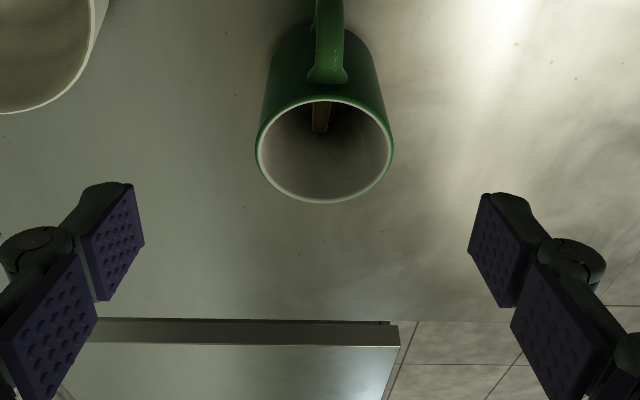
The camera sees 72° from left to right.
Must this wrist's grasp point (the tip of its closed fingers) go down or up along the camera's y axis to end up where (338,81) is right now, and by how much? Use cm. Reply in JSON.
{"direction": "up", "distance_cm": 6.8}

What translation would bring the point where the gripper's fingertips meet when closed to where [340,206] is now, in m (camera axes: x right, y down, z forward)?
(0.023, 0.001, 0.280)

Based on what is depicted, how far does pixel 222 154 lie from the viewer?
374mm

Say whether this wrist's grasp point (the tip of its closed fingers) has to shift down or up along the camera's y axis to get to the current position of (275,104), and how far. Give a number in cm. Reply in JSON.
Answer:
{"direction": "up", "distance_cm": 5.7}

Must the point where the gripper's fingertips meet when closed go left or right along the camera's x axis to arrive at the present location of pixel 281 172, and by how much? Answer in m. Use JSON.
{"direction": "left", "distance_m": 0.021}

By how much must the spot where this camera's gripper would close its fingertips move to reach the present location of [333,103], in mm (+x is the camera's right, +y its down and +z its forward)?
(13, -75, 178)

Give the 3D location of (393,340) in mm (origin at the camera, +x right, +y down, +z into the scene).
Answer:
(119, 228, 717)

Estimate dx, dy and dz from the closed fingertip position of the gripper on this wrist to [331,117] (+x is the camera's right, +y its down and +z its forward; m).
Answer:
(0.012, -0.067, 0.188)

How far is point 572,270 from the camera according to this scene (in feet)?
0.34

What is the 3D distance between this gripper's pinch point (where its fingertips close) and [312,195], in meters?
0.14

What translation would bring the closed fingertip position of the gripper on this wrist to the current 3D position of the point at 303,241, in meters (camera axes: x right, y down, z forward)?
(-0.014, 0.037, 0.316)

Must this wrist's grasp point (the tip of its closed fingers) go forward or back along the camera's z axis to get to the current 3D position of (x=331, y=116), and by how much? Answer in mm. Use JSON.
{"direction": "forward", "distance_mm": 187}

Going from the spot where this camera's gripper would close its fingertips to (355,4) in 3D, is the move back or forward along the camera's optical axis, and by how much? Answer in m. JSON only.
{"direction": "forward", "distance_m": 0.148}

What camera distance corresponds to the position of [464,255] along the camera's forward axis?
18.72 inches

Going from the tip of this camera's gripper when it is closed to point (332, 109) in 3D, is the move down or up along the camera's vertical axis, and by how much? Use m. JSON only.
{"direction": "up", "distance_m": 0.072}

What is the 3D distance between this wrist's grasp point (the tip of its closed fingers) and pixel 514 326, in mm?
66

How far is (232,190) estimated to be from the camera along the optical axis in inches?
15.90
